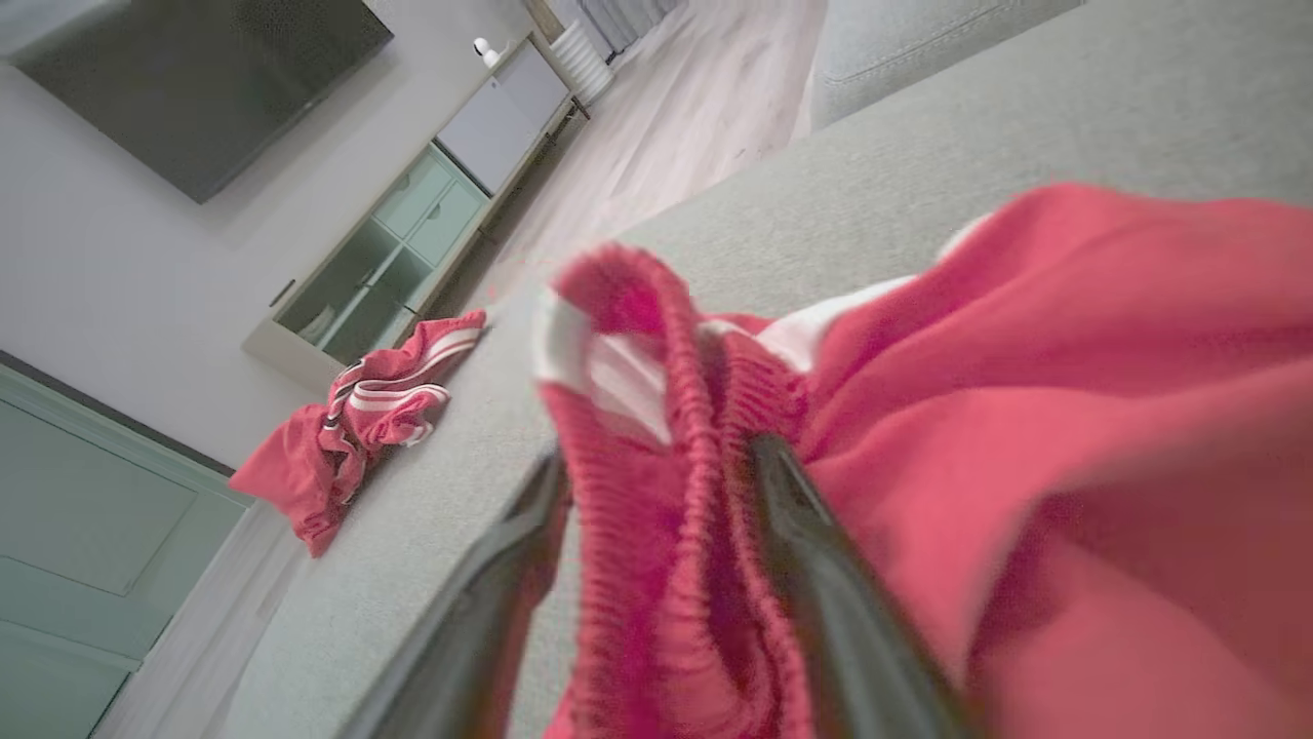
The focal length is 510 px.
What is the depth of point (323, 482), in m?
0.393
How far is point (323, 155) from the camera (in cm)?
201.9
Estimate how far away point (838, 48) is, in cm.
42.9
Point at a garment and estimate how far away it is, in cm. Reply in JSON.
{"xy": [303, 470], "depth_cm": 38.8}
